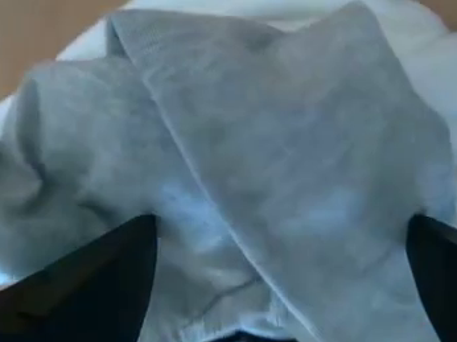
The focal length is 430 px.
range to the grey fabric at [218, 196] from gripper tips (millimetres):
25
